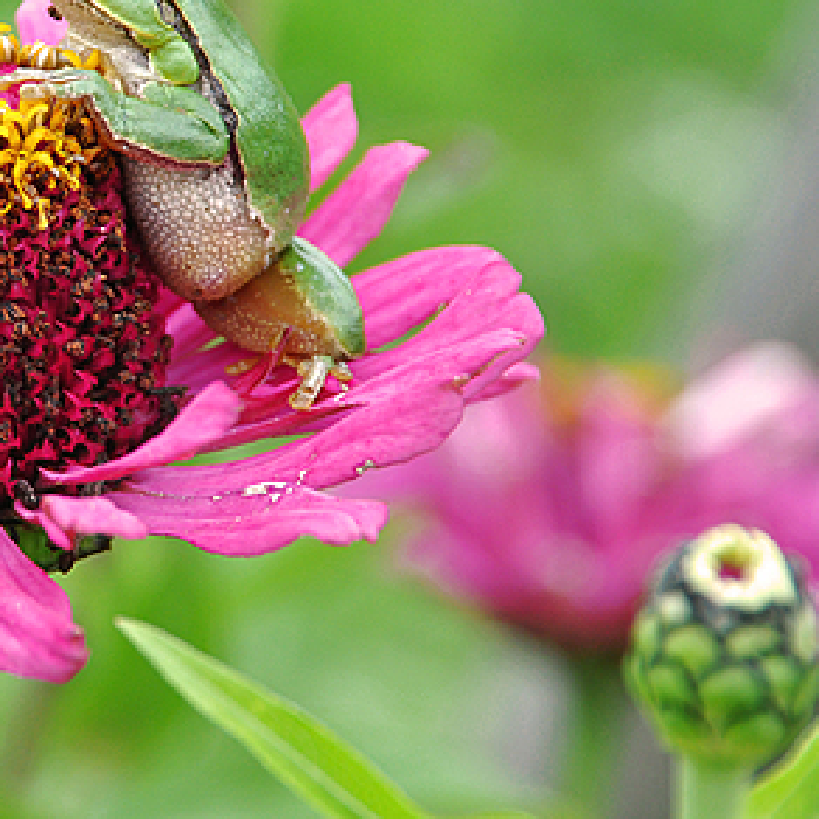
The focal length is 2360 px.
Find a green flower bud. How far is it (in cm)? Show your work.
Position in the image: (727, 649)
Edge pixels: (722, 764), (733, 525)
Size in pixels = √((733 − 722)² + (764 − 525)²) = 239 px
Physical size ≈ 1.9 cm
Depth = focal length × physical size / size in pixels = 2360 × 1.9 / 239 = 18.8 cm
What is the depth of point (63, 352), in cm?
18.4
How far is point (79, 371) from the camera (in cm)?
18.5
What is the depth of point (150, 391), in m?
0.19
